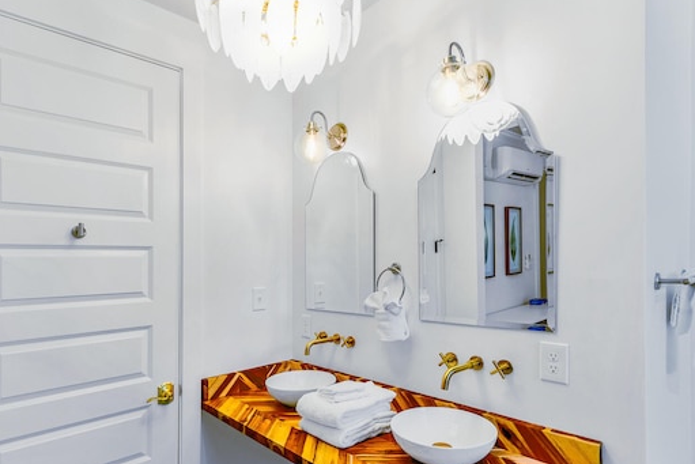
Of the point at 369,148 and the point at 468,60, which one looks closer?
the point at 468,60

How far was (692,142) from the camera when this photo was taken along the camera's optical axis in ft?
5.08

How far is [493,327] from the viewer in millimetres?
1423

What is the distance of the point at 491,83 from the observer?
4.72 feet

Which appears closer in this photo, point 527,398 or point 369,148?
point 527,398

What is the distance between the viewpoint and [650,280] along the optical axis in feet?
3.85

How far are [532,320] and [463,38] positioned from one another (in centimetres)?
98

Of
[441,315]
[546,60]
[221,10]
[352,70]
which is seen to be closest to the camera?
[221,10]

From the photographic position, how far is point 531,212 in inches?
52.9

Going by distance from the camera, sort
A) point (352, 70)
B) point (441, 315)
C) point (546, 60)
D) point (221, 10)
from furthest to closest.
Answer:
point (352, 70) → point (441, 315) → point (546, 60) → point (221, 10)

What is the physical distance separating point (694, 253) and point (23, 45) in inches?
95.3

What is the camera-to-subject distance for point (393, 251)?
175 cm

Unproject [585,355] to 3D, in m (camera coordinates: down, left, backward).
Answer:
(0.35, -0.66, -1.23)

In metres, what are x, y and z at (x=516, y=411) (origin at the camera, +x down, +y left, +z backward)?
(0.56, -0.52, -1.36)

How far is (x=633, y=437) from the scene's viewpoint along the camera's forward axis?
1135 millimetres

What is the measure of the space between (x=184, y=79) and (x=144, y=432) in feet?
4.80

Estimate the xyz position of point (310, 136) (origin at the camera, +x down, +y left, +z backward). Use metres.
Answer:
(-0.46, 0.18, -2.03)

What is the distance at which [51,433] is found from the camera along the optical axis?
1.44 m

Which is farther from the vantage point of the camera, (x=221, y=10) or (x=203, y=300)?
(x=203, y=300)

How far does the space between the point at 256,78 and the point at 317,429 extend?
1.55 meters

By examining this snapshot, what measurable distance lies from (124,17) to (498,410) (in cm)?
199

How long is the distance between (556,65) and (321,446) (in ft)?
4.57

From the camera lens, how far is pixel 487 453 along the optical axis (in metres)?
1.22
